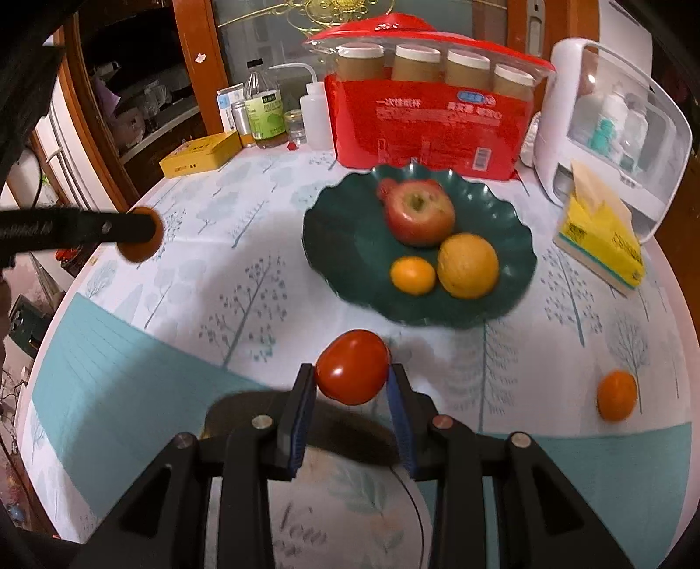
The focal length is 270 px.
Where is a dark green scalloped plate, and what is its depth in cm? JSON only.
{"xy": [350, 245], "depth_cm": 26.3}
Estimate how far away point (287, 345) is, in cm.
21.2
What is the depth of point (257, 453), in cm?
6.1
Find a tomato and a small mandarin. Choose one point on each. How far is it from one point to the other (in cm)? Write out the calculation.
Tomato: pixel (352, 367), depth ≈ 10.7 cm
Small mandarin: pixel (412, 274), depth ≈ 20.7 cm
Gap in the image plane ≈ 6.8 cm
Depth gap = 20.7 - 10.7 = 10.0 cm
Straight-line distance = √(gap in the image plane² + depth gap²) = √(6.8² + 10.0²) = 12.1 cm
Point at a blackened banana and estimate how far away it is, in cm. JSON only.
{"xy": [350, 433], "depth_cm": 14.5}
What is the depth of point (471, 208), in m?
0.287
